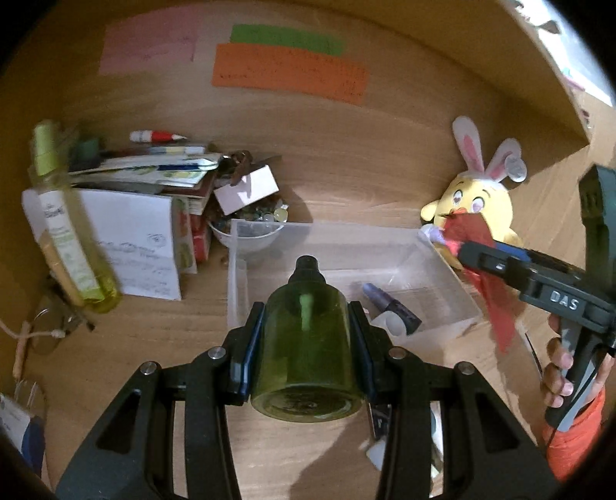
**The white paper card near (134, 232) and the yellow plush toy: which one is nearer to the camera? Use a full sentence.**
In the depth comparison of the white paper card near (134, 232) and the yellow plush toy, the closer one is the white paper card.

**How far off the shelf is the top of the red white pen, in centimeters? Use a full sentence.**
Measured up from the shelf, the highest point of the red white pen is at 15.6 centimeters.

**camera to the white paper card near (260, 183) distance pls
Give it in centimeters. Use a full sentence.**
Seen from the camera, the white paper card near (260, 183) lies at a depth of 26.9 centimeters.

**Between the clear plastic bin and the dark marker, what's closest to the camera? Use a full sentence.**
For the clear plastic bin versus the dark marker, closer to the camera is the dark marker.

